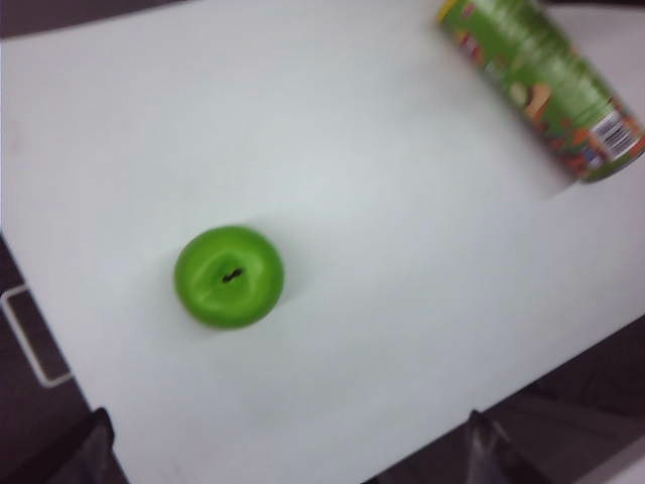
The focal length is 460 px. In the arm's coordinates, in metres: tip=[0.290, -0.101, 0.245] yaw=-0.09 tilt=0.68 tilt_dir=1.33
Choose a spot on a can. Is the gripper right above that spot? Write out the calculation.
Can: pixel (544, 83)
Where the gripper would land: (276, 345)
Gap right in the image ≈ 0.215 m
Gap up in the image ≈ 0.222 m
Image right, in the arm's axes = (cos(yaw), sin(yaw)) = (cos(-0.09), sin(-0.09)) = (0.996, -0.090)
Image up, in the arm's axes = (-sin(yaw), cos(yaw)) = (0.090, 0.996)
Move = gap right × image right + gap up × image up = 0.215 × (0.996, -0.090) + 0.222 × (0.090, 0.996) = (0.234, 0.202) m
Target = tip + move = (0.290, -0.101) + (0.234, 0.202) = (0.524, 0.101) m
Distance to move = √(0.234² + 0.202²) = 0.309 m
Lined up (within 0.02 m)? 0.309 ≥ 0.02, so no
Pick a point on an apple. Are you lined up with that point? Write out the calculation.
Apple: pixel (229, 277)
Where the gripper would land: (276, 345)
Gap right in the image ≈ -0.037 m
Gap up in the image ≈ 0.050 m
Image right, in the arm's axes = (cos(yaw), sin(yaw)) = (cos(-0.09), sin(-0.09)) = (0.996, -0.090)
Image up, in the arm's axes = (-sin(yaw), cos(yaw)) = (0.090, 0.996)
Move = gap right × image right + gap up × image up = -0.037 × (0.996, -0.090) + 0.050 × (0.090, 0.996) = (-0.032, 0.053) m
Target = tip + move = (0.290, -0.101) + (-0.032, 0.053) = (0.258, -0.048) m
Distance to move = √((-0.032)² + 0.053²) = 0.062 m
Lined up (within 0.02 m)? 0.062 ≥ 0.02, so no
